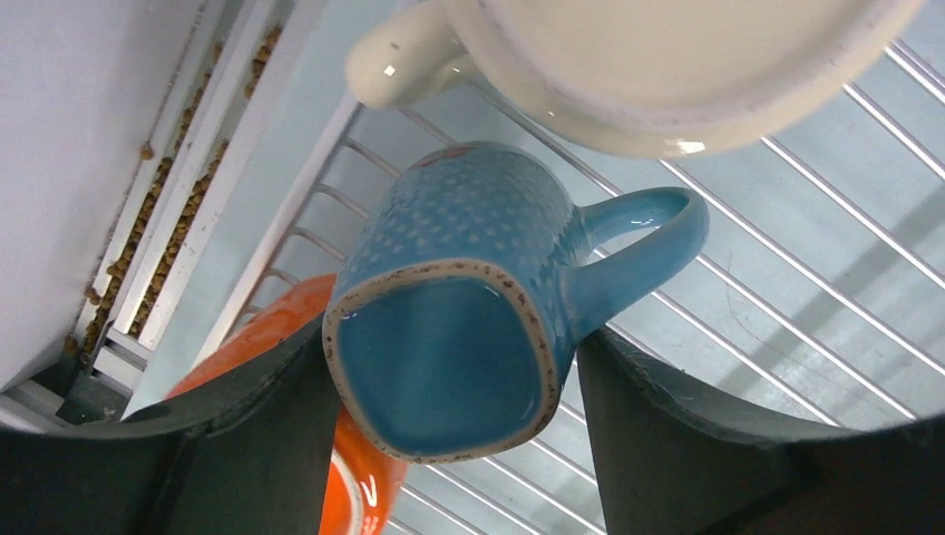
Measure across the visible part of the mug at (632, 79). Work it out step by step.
Actual span ≈ 11.3 cm
Opposite edges: (347, 79), (853, 79)
Span in pixels = 853 - 347 = 506 px
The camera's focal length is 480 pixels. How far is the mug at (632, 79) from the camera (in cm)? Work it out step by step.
Distance from the camera = focal length × actual span / span in pixels = 480 × 11.3 / 506 = 10.7 cm
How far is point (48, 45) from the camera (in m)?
0.206
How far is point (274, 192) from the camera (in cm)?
25.3
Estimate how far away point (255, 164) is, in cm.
24.9
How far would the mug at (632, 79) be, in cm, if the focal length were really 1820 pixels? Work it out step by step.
Distance from the camera = focal length × actual span / span in pixels = 1820 × 11.3 / 506 = 40.6 cm
